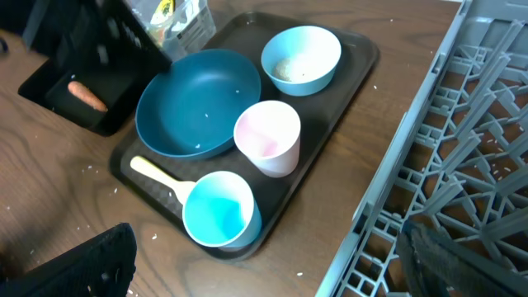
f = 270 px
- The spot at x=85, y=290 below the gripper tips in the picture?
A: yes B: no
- A
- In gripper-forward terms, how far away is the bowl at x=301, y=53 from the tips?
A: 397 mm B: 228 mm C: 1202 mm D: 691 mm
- A
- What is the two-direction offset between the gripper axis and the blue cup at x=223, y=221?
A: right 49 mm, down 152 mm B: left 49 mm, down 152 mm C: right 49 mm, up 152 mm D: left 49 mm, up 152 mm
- B
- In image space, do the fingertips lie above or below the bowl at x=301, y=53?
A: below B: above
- A
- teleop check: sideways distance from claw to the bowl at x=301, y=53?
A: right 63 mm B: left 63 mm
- A
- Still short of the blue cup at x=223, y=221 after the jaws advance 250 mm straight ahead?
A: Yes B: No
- B
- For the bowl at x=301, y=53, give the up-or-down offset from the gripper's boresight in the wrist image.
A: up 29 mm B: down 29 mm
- A
